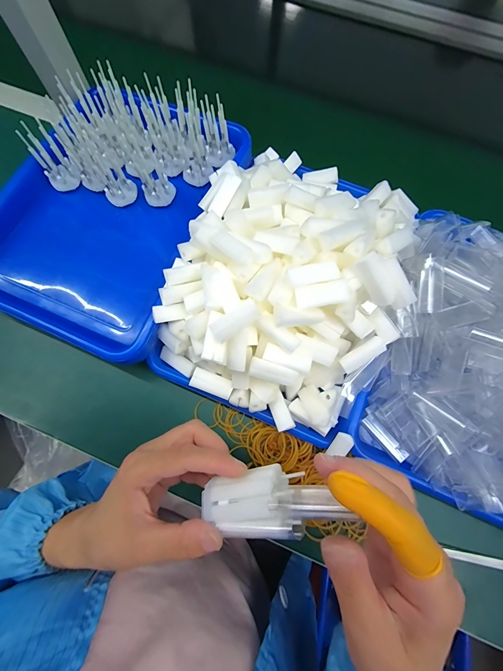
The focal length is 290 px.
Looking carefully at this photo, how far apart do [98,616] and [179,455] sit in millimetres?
126

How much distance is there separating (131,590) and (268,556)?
0.302 meters

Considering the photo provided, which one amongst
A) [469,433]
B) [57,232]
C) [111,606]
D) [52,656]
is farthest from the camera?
[57,232]

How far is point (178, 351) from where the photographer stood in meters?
0.293

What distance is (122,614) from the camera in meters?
0.209

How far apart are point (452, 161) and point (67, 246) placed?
1950mm

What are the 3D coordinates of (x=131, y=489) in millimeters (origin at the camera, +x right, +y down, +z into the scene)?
(-84, 107, 202)

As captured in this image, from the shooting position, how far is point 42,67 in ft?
1.154

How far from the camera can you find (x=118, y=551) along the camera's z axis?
7.53 inches

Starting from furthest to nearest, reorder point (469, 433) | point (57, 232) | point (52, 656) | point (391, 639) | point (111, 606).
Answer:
point (57, 232) > point (469, 433) > point (111, 606) > point (52, 656) > point (391, 639)

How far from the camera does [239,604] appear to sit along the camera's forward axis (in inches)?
11.27

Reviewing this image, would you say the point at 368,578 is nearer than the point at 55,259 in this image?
Yes

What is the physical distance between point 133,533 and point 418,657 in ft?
0.557

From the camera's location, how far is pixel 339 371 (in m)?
0.300

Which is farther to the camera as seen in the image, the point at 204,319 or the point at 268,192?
the point at 268,192

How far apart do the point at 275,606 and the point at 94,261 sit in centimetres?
47.4

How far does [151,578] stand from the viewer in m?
0.250

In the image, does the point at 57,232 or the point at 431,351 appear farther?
the point at 57,232

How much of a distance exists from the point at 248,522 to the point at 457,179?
2073 millimetres

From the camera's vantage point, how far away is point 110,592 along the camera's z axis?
21.7cm

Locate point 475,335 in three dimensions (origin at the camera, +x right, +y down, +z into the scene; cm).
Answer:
(21.4, 0.0, 27.6)

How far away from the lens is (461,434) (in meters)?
0.286

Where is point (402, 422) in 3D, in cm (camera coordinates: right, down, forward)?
(15.9, 9.1, 30.3)
